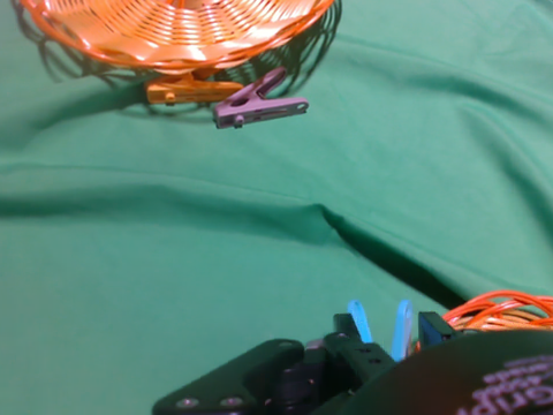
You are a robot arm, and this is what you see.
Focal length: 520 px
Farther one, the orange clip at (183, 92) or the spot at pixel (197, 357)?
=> the orange clip at (183, 92)
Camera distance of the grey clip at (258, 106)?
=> 30.8 cm
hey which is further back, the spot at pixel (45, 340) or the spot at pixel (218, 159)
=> the spot at pixel (218, 159)
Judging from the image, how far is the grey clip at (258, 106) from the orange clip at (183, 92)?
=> 4.4 cm
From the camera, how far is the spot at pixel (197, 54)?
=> 29.6 cm
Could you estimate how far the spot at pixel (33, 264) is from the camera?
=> 26.4 cm
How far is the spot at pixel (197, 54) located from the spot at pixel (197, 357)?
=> 16.4 cm
